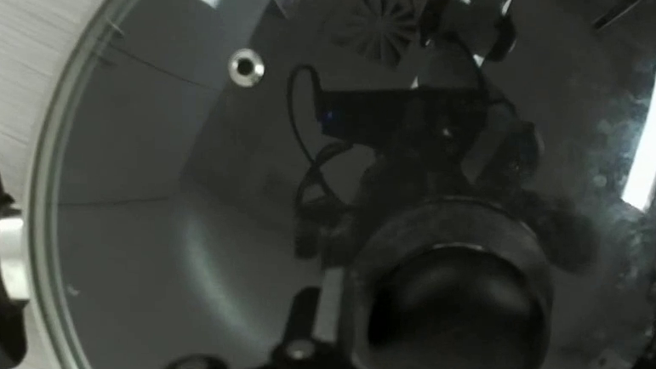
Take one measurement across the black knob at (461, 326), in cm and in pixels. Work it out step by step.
True span ≈ 4.2 cm
Endpoints: (377, 286), (538, 363)
Span in the image = √((538 − 377)² + (363 − 286)²) = 178 px
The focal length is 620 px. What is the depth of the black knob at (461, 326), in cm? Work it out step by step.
Distance = focal length × true span / span in the image = 620 × 4.2 / 178 = 14.6 cm
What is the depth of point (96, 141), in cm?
18.3
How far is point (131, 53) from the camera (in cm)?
17.7
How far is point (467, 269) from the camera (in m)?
0.146
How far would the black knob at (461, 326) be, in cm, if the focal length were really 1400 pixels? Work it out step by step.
Distance = focal length × true span / span in the image = 1400 × 4.2 / 178 = 33.0 cm
